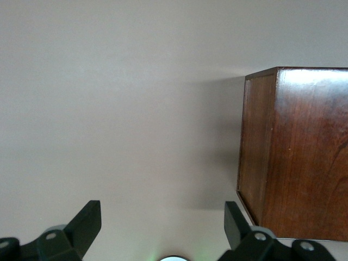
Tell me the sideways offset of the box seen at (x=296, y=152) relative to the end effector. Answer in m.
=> About 0.240 m right, I think.
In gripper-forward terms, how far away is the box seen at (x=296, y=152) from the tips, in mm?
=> 237 mm from the fingertips.
